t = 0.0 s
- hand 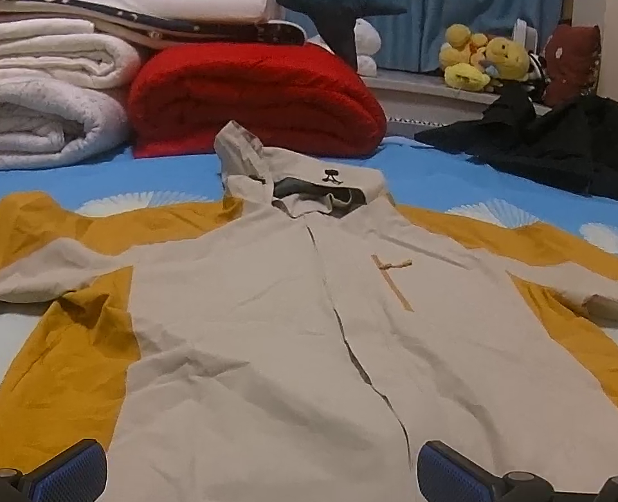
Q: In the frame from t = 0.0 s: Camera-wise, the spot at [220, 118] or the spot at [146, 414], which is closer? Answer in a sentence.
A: Between the spot at [220, 118] and the spot at [146, 414], the lens is nearest to the spot at [146, 414].
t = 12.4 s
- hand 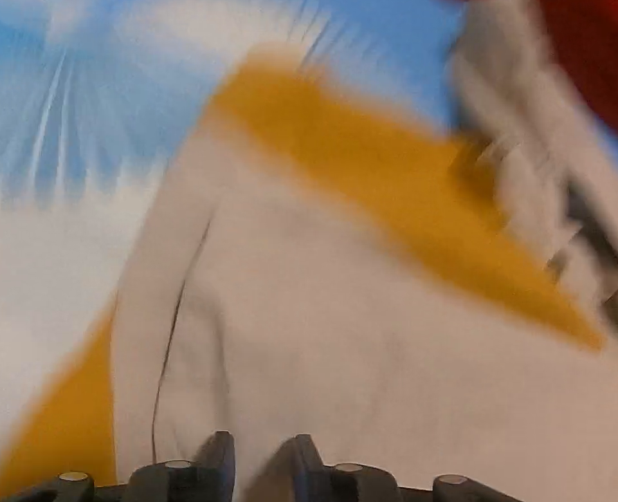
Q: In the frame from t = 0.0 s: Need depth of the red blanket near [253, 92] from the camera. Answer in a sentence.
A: Seen from the camera, the red blanket near [253, 92] lies at a depth of 993 mm.
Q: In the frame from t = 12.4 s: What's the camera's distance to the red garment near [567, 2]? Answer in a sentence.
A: The red garment near [567, 2] has a depth from the camera of 495 mm.
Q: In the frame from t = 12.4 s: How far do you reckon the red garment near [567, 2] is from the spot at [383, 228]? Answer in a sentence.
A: The real-world distance between the red garment near [567, 2] and the spot at [383, 228] is approximately 508 mm.
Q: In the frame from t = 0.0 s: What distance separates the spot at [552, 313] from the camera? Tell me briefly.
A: The spot at [552, 313] is at a depth of 495 mm.
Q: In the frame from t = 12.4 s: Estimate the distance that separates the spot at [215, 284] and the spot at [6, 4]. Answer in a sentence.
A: Measured in 3D, the distance from the spot at [215, 284] to the spot at [6, 4] is 289 mm.
